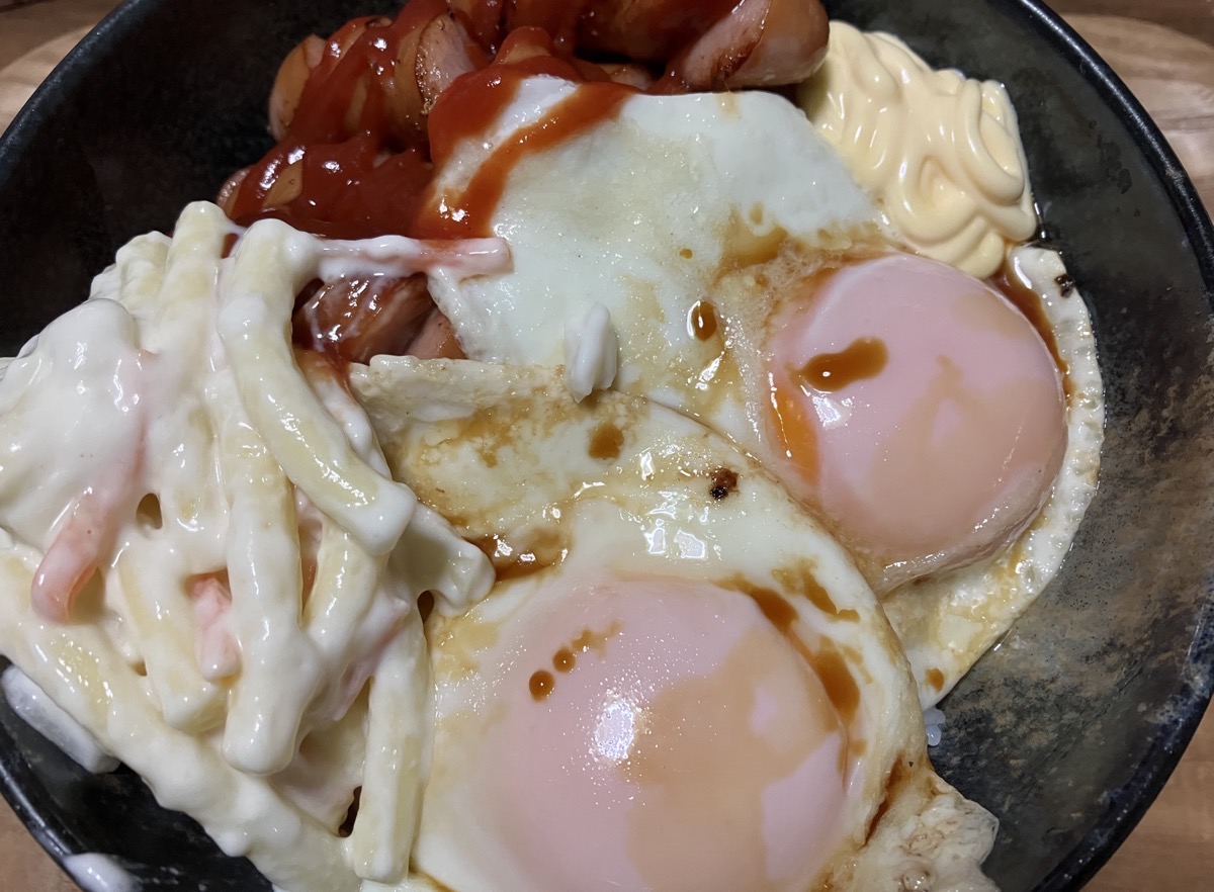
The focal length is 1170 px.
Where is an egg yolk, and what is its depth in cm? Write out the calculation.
Pixel: (916, 413)
Opposite edges: (838, 272), (990, 551)
Size in the image = sqrt((990 - 838)**2 + (551 - 272)**2) = 318 px
Real size ~ 4.2 cm
Depth = focal length * real size / size in the image = 1170 * 4.2 / 318 = 15.5 cm
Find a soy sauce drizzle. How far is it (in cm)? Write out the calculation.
Pixel: (845, 365)
Opposite edges: (802, 381), (887, 350)
Size in the image = sqrt((887 - 802)**2 + (381 - 350)**2) = 90 px
Real size ~ 1.2 cm
Depth = focal length * real size / size in the image = 1170 * 1.2 / 90 = 15.6 cm
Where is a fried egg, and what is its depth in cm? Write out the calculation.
Pixel: (791, 341)
Opposite edges: (500, 132), (1073, 530)
Size in the image = sqrt((1073 - 500)**2 + (530 - 132)**2) = 698 px
Real size ~ 9.3 cm
Depth = focal length * real size / size in the image = 1170 * 9.3 / 698 = 15.6 cm
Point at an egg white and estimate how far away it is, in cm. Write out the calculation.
Pixel: (743, 259)
Opposite edges: (505, 122), (1063, 554)
Size in the image = sqrt((1063 - 505)**2 + (554 - 122)**2) = 706 px
Real size ~ 9.4 cm
Depth = focal length * real size / size in the image = 1170 * 9.4 / 706 = 15.6 cm
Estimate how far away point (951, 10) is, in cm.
17.8
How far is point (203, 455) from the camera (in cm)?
13.1
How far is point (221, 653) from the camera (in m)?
0.124
